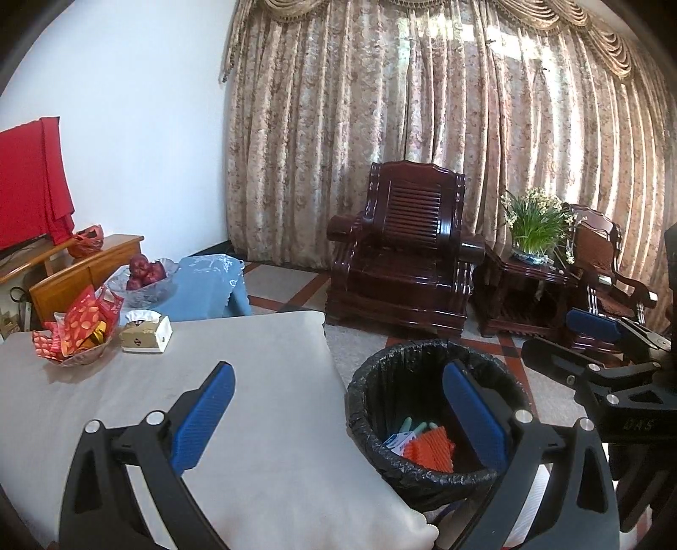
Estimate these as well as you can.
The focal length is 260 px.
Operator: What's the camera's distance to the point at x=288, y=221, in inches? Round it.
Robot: 89 inches
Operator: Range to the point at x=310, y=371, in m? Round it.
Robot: 0.48 metres
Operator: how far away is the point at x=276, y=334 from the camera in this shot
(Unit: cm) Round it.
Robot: 59 centimetres
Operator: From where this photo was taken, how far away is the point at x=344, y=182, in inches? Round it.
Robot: 78 inches
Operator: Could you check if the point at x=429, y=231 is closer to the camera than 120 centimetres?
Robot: No
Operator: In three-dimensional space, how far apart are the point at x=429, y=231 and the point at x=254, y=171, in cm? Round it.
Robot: 158 centimetres
